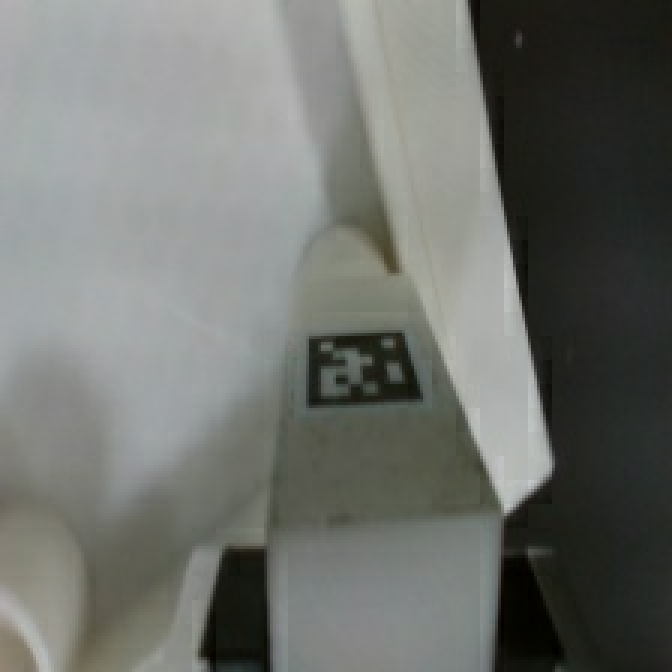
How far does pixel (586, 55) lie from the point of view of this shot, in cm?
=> 14.9
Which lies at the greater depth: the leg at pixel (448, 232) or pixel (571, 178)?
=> pixel (571, 178)
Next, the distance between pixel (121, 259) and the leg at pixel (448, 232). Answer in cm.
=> 9.7
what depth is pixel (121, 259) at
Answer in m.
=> 0.145
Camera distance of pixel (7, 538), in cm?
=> 15.0
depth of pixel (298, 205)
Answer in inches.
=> 5.8
